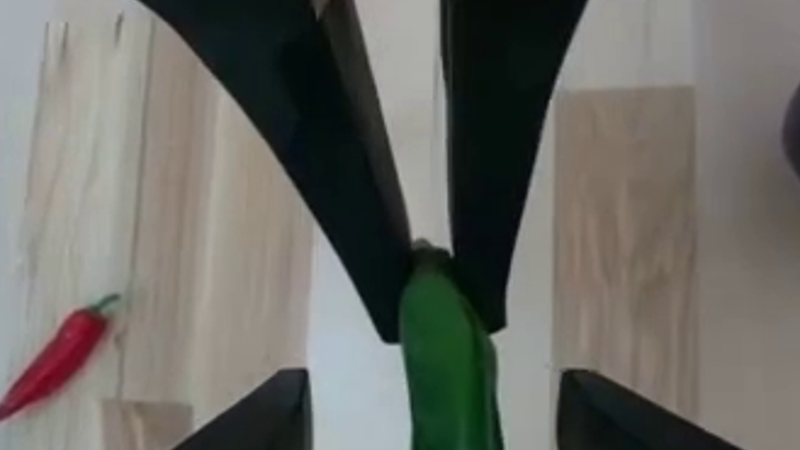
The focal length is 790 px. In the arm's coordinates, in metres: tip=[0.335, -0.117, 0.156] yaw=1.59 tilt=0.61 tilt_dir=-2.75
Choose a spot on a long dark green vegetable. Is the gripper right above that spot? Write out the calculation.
Long dark green vegetable: at (448, 351)
Where the gripper would land: (435, 410)
Offset right in the picture ~ 0.003 m
Offset up in the picture ~ 0.008 m
Picture right, in the arm's axes = (cos(yaw), sin(yaw)) = (cos(1.59), sin(1.59)) = (-0.019, 1.000)
Picture up, in the arm's axes = (-sin(yaw), cos(yaw)) = (-1.000, -0.019)
Move = offset right * picture right + offset up * picture up = 0.003 * (-0.019, 1.000) + 0.008 * (-1.000, -0.019) = (-0.008, 0.003) m
New position = tip + move = (0.335, -0.117) + (-0.008, 0.003) = (0.327, -0.114) m
Length of the move = sqrt((-0.008)**2 + 0.003**2) = 0.009 m
Lined up (within 0.02 m)? 0.009 < 0.02, so yes
